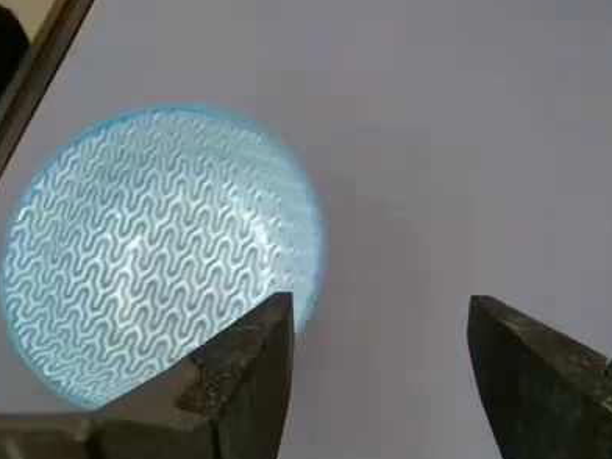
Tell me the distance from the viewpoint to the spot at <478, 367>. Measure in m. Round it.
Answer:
Looks like 0.10 m.
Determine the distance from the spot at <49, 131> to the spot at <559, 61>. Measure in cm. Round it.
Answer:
About 29 cm apart.
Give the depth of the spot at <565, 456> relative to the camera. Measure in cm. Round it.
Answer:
It's about 7 cm away.
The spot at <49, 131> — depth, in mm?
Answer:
The depth is 287 mm.
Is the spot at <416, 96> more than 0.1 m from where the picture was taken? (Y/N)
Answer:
Y
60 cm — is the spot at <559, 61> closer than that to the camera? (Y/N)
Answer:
Y
